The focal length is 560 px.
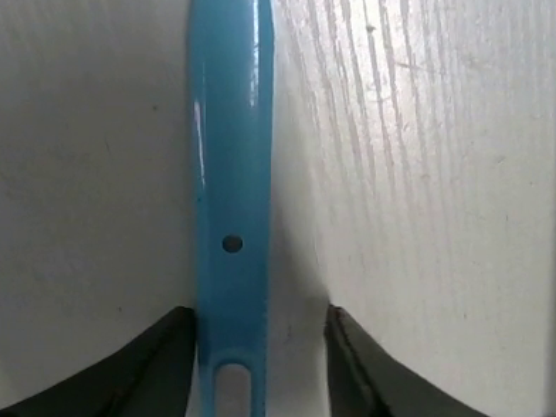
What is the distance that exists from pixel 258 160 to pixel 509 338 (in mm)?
92

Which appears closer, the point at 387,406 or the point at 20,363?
the point at 387,406

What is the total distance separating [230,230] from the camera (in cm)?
12.8

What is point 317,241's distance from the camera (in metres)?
0.142

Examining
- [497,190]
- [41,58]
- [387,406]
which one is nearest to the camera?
[387,406]

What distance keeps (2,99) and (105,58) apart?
25 mm

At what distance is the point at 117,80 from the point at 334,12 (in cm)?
5.0

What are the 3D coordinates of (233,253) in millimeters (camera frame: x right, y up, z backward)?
(-10, -11, -130)

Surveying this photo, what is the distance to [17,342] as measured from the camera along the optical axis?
0.143 metres

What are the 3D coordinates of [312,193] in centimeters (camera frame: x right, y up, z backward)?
(0.9, 0.3, -13.8)

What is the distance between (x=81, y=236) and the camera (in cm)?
13.6

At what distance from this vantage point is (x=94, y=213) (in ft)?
0.440

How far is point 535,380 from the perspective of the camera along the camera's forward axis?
0.164 meters

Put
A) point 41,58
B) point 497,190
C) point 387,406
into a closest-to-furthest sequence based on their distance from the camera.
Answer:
point 387,406
point 41,58
point 497,190

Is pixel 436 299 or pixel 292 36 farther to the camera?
pixel 436 299

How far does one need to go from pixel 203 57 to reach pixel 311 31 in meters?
0.025

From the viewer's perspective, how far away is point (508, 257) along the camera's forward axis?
0.149 meters

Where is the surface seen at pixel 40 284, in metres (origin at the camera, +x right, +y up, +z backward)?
(-0.060, -0.019, -0.139)

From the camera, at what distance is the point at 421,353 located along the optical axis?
0.515 ft

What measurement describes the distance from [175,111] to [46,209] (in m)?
0.039

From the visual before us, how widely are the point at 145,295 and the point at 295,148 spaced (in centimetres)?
5.4

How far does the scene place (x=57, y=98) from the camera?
12.5 centimetres

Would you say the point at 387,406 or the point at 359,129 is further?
the point at 359,129
